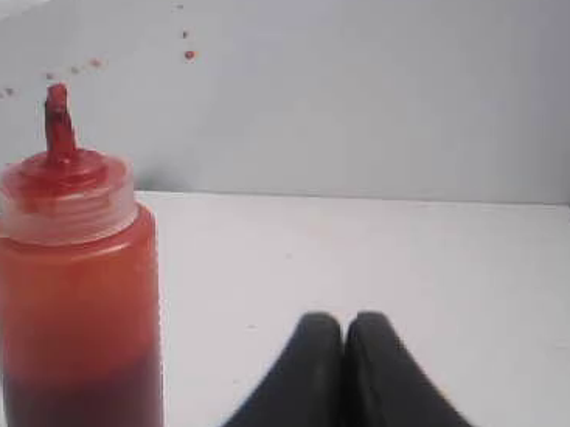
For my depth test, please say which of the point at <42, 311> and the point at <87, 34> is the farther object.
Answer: The point at <87, 34>
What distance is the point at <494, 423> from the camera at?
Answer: 44.3 cm
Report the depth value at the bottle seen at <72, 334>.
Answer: 32.0 cm
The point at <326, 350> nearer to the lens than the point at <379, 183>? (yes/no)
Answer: Yes
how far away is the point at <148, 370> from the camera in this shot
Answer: 35.1 cm
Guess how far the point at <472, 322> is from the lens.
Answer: 54.3 cm
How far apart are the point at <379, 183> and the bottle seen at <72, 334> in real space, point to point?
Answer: 46.1 cm
